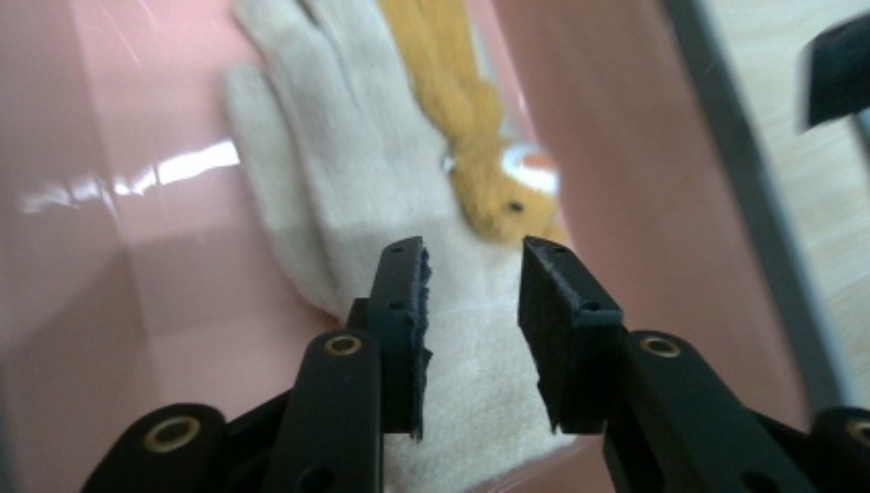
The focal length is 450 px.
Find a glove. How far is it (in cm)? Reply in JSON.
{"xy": [343, 148], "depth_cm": 13.5}
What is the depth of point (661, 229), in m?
0.17
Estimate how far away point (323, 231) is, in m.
0.13
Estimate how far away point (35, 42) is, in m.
0.13
